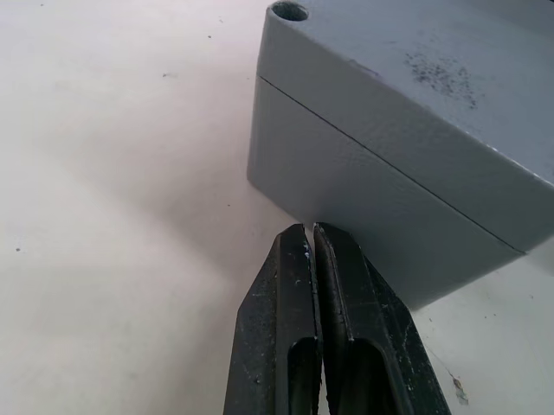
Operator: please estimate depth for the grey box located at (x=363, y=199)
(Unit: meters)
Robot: Approximately 0.079 m
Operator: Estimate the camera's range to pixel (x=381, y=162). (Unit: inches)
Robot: Approximately 2.8 in
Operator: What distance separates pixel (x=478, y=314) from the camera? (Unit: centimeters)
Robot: Approximately 10.0 cm
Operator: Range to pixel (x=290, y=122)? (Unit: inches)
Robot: Approximately 3.1 in
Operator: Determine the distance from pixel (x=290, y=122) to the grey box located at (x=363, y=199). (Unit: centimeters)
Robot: Approximately 2.5 cm
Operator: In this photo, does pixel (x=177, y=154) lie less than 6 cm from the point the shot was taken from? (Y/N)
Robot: N
